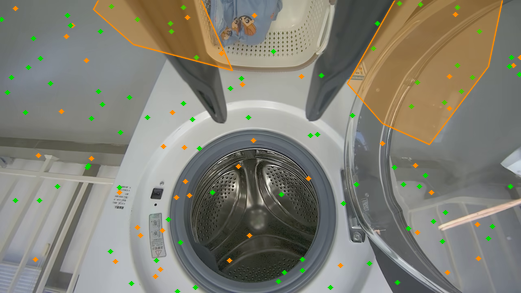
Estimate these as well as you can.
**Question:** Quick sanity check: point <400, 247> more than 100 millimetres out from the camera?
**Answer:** Yes.

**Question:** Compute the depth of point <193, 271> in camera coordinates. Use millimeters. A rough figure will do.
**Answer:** Maybe 324 millimetres.

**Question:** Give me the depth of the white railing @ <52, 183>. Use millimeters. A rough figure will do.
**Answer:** I'd estimate 1116 millimetres.

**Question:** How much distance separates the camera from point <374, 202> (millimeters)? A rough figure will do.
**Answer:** Estimated at 258 millimetres.

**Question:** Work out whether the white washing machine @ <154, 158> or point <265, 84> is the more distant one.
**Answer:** It would be point <265, 84>.

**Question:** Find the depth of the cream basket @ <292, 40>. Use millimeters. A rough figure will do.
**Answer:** Its depth is about 518 millimetres.

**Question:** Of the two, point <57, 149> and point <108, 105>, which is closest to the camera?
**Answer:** Point <108, 105> is nearer.

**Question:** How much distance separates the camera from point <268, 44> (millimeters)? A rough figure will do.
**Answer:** 524 millimetres.

